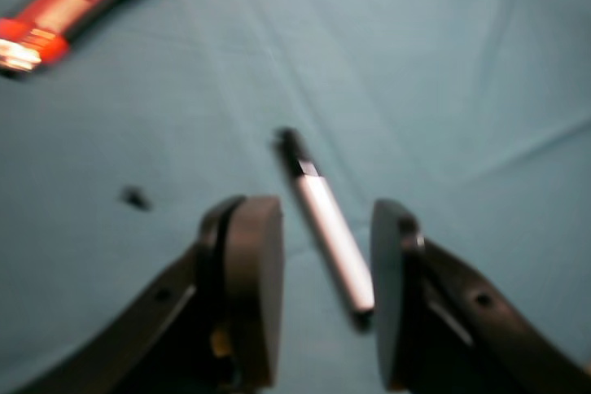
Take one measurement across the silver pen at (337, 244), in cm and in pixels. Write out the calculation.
Actual size ≈ 15.3 cm
Endpoints: (284, 128), (370, 314)
Size in the image = √((370 - 284)² + (314 - 128)²) = 205 px
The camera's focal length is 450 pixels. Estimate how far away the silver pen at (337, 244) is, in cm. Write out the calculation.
Depth = focal length · actual size / size in the image = 450 · 15.3 / 205 = 33.6 cm
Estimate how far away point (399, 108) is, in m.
0.40
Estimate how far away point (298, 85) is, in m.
0.37
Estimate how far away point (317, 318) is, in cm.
30.0
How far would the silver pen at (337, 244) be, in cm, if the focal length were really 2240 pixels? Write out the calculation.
Depth = focal length · actual size / size in the image = 2240 · 15.3 / 205 = 167.2 cm
